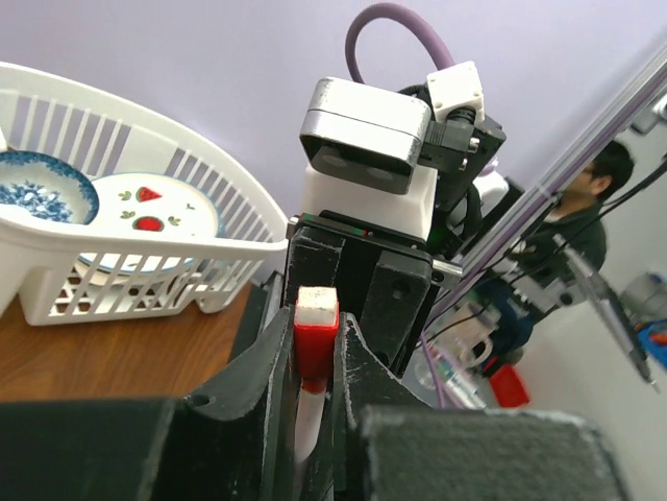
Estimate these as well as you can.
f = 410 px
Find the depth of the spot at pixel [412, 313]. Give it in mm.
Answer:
Approximately 163 mm.
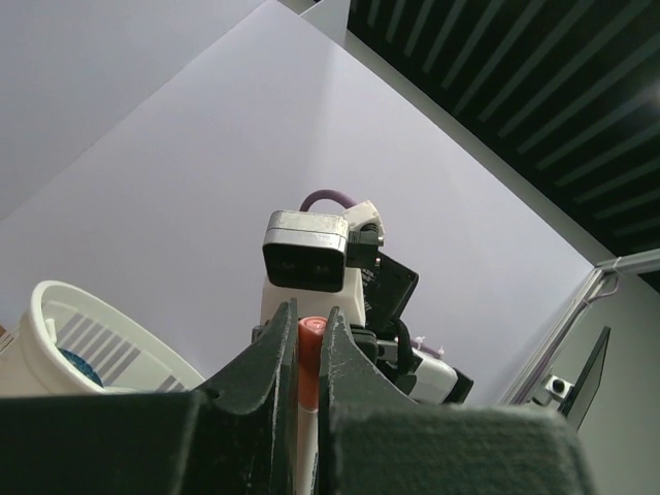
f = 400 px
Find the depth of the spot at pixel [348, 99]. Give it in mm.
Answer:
Approximately 929 mm.
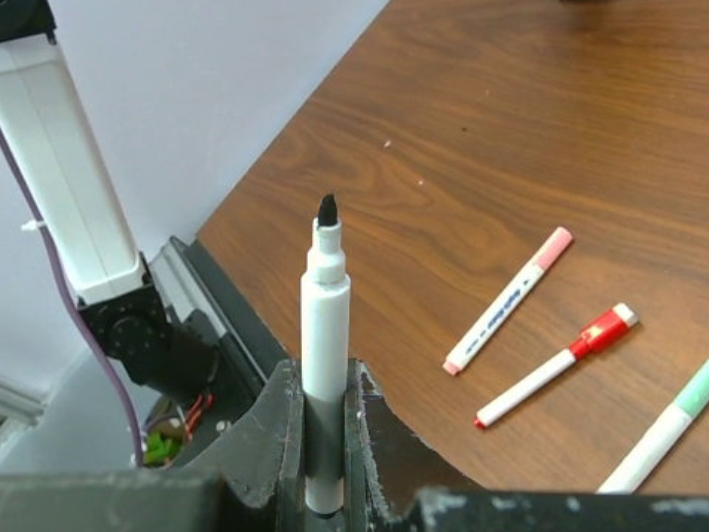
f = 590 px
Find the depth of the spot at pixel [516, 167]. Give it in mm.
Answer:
Approximately 469 mm.
